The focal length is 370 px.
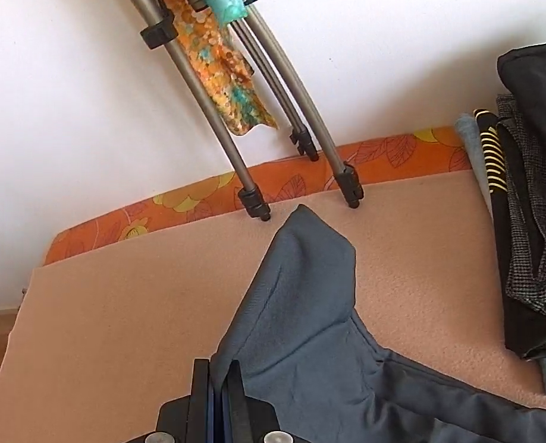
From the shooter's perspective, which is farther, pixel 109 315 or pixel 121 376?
pixel 109 315

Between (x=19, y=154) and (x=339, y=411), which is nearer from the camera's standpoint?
(x=339, y=411)

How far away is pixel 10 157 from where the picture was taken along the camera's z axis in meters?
0.52

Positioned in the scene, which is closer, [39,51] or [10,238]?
[39,51]

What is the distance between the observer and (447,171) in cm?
37.5

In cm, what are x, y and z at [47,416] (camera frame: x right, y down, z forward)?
(-31.5, 27.4, 39.4)

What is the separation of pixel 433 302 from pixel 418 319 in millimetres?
21

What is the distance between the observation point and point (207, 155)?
0.51m

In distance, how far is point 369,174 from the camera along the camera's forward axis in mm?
422

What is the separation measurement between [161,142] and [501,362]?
48.0 centimetres

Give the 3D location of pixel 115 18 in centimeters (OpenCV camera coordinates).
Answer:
(-16.1, -23.3, 33.6)

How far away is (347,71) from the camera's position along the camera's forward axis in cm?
38.5

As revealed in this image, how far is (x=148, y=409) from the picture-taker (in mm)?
343

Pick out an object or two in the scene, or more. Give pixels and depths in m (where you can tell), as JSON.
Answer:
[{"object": "peach bed cover", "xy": [116, 312], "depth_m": 0.457}, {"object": "dark grey pants", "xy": [330, 366]}]

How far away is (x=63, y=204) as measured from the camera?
2.055ft

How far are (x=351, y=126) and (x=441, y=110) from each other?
0.385 feet

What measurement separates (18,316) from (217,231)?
470 mm

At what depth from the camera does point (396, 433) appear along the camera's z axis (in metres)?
0.22
